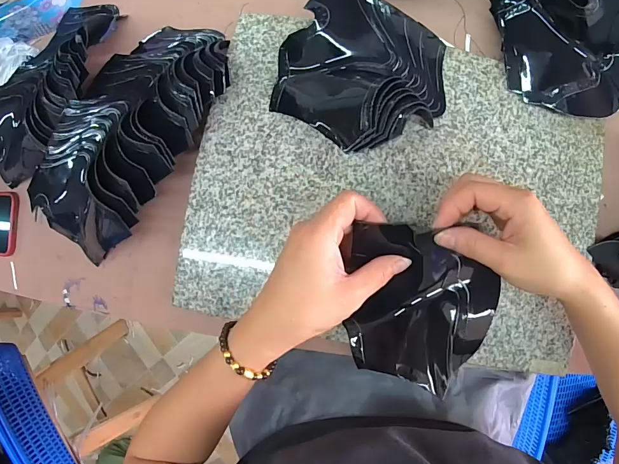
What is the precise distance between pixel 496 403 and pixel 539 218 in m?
0.238

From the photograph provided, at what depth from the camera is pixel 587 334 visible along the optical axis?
25.1 cm

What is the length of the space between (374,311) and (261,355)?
112mm

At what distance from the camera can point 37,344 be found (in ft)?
3.437

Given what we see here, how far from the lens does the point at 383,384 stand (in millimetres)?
349

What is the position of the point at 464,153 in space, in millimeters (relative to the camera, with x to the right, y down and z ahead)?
(140, -75, 334)

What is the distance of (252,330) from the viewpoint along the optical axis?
0.270 metres

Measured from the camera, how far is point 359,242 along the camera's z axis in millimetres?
294

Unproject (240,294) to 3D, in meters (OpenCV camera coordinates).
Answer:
(-0.062, 0.055, 0.345)

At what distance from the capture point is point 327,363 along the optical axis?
38.2 centimetres

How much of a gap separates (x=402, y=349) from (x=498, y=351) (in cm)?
10.0

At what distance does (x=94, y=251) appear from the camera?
0.365 meters

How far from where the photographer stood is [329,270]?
0.263 metres

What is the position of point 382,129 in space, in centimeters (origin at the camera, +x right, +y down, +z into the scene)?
(5.4, -7.9, 28.9)

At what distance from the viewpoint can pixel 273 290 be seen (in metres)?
0.271

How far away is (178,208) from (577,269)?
0.354m
